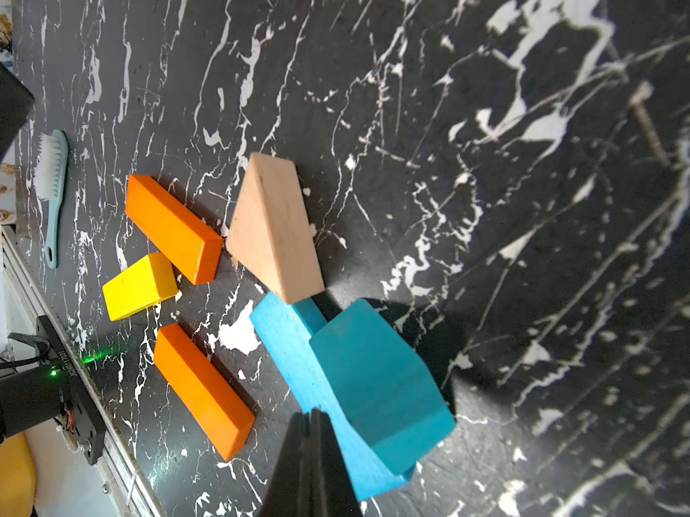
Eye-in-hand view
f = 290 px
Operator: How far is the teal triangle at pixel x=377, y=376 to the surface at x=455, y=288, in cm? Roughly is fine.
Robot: 4
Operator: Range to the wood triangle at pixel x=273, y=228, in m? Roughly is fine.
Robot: 0.11
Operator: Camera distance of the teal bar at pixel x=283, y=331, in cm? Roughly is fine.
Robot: 13
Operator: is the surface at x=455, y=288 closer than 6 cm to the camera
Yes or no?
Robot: no
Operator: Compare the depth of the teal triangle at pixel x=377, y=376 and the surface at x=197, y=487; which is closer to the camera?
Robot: teal triangle at pixel x=377, y=376
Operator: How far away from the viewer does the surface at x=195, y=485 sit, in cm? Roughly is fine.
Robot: 21
